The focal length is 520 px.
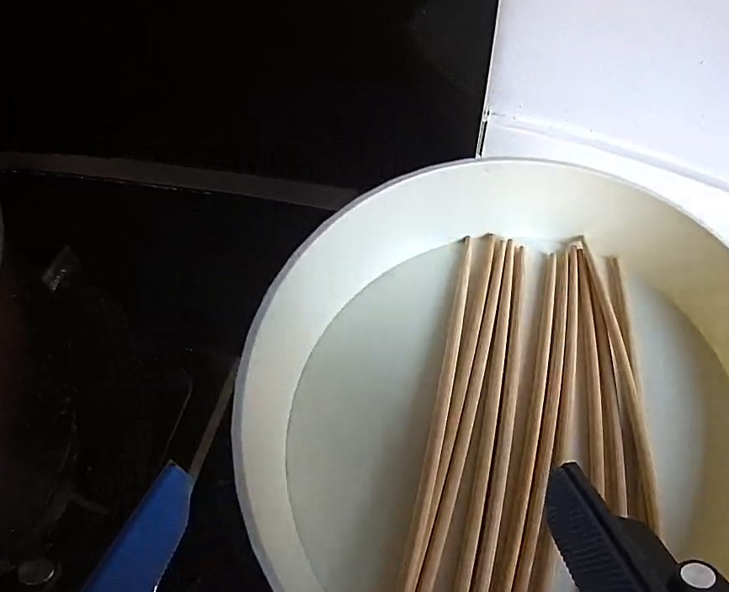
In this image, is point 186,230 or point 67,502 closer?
point 67,502

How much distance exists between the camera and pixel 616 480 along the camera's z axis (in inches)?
8.56

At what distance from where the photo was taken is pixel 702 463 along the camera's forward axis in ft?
0.731

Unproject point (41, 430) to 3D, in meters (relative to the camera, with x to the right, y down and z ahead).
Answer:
(-0.132, 0.053, 0.176)

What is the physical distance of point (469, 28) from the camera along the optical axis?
23.6 cm

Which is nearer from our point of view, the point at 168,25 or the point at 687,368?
the point at 687,368

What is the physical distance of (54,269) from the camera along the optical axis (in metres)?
0.264

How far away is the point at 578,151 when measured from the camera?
1.161 ft

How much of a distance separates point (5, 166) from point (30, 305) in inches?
14.27

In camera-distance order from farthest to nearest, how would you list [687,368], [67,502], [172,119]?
[172,119], [687,368], [67,502]

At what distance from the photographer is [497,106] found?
0.359 m

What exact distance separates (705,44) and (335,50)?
24.3 centimetres

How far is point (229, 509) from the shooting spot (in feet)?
0.794

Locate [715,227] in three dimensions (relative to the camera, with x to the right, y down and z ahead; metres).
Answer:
(0.288, -0.060, 0.353)

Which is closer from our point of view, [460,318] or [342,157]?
[460,318]

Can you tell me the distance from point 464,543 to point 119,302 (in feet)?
0.852

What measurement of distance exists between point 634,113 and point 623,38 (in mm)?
61

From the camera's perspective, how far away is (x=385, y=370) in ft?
0.854

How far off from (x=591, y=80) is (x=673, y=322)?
0.572 feet

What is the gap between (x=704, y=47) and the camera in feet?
0.853

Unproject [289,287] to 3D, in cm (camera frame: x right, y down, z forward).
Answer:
(-3.4, -0.4, 23.0)

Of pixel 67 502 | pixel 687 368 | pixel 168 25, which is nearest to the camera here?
pixel 67 502

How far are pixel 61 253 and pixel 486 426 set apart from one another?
256 mm
